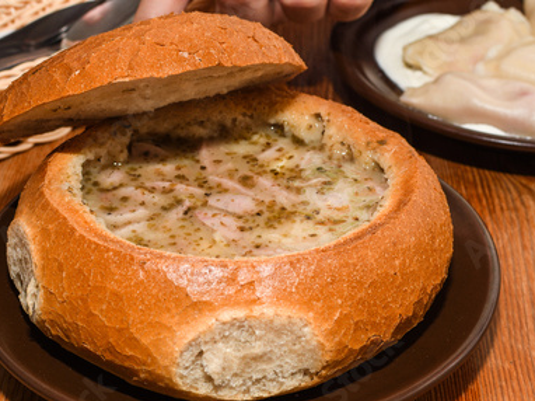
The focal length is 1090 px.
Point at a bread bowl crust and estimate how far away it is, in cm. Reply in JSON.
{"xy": [210, 290], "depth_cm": 40.8}
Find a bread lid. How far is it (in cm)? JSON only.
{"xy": [140, 72], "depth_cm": 44.0}
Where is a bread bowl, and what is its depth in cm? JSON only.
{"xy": [220, 286], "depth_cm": 40.8}
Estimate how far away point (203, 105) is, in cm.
53.9
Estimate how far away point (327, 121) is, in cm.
53.3
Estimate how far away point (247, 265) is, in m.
0.413
